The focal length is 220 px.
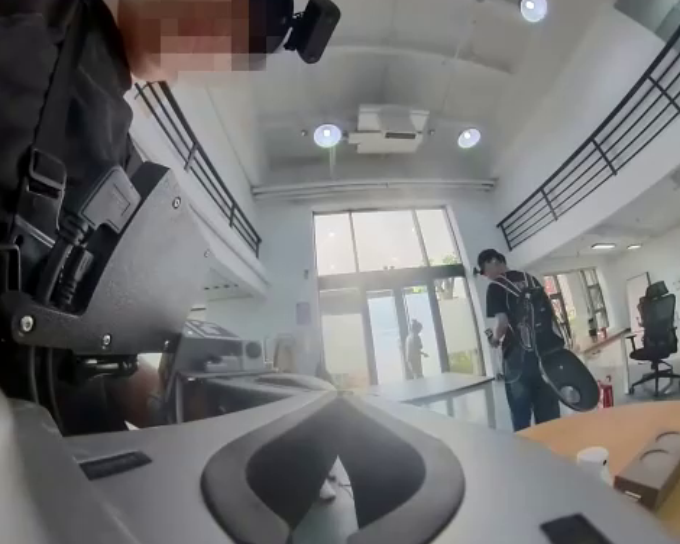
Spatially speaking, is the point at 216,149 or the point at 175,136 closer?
the point at 175,136

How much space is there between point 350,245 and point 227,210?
11.621 ft

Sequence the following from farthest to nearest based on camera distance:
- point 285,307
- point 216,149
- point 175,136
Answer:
point 285,307
point 216,149
point 175,136

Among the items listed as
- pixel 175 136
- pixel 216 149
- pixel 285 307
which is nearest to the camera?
pixel 175 136

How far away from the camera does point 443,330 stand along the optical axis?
5.720 meters

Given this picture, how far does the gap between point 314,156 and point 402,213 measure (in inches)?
131.98

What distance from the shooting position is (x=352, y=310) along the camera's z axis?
5845 millimetres

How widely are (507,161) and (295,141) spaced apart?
6561mm

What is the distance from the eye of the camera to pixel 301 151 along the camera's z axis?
19.937 feet

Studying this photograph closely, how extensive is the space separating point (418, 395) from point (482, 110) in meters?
7.696

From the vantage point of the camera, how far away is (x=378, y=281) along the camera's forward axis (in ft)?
20.143

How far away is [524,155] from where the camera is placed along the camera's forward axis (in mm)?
4776

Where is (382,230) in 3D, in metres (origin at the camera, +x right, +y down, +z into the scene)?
(1.331, -1.294, 6.688)

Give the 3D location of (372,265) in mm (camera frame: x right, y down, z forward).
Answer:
(946, -191, 6293)

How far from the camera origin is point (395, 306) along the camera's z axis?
593.8 centimetres

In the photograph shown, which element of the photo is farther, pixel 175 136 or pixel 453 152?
pixel 453 152

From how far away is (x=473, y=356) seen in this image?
545.6cm

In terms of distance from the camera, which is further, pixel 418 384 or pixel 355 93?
pixel 355 93

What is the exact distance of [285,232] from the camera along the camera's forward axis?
6161mm

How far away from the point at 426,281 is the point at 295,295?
12.340 ft

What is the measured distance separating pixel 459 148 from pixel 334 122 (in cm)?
426.5

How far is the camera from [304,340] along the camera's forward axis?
495.6 centimetres

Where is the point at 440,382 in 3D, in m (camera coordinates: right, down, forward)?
(1.200, 1.319, 2.292)
